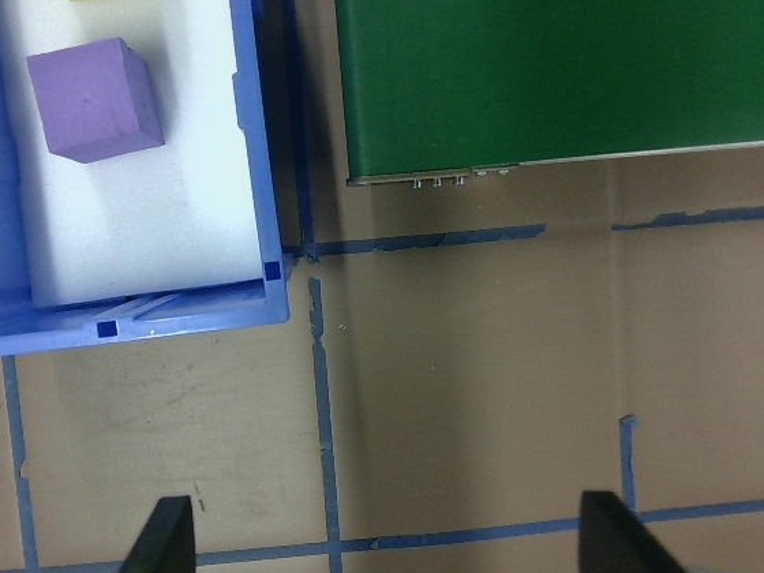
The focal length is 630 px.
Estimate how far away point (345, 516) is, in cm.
50.6
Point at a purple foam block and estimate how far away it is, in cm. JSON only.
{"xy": [93, 90], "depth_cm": 39.2}
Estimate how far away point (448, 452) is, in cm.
50.3
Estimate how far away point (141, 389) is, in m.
0.497
